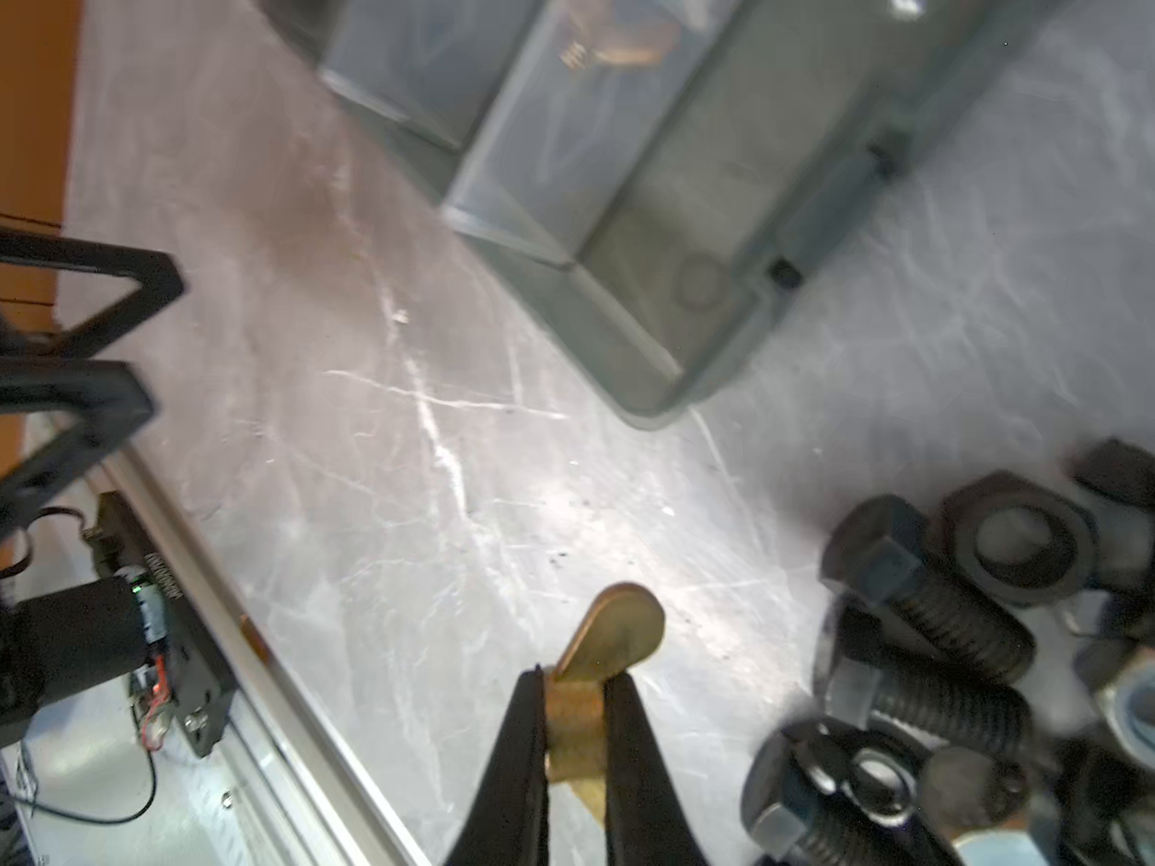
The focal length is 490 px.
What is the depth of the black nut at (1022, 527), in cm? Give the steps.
Actual span: about 2.4 cm
Opposite edges: (990, 595), (1042, 487)
Span in the image = sqrt((1042 - 990)^2 + (595 - 487)^2) = 120 px
Distance from the camera = focal length * actual span / span in the image = 490 * 2.4 / 120 = 9.8 cm
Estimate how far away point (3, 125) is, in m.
0.385
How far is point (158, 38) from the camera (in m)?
0.302
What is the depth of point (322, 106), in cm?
22.6
